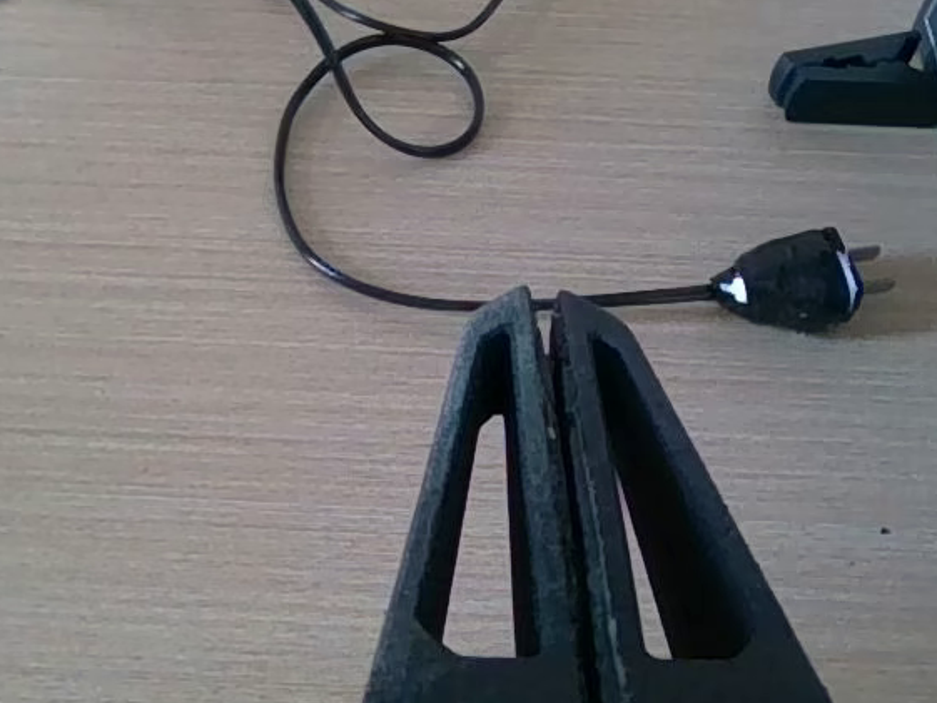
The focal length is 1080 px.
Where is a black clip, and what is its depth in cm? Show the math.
Pixel: (854, 82)
Edge pixels: (864, 39), (864, 124)
Apparent size = 124 − 39 = 85 px
Physical size ≈ 3.4 cm
Distance from the camera = focal length × physical size ÷ apparent size = 1080 × 3.4 ÷ 85 = 43.2 cm
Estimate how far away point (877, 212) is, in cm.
41.1
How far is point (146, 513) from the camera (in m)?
0.320
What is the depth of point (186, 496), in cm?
32.4
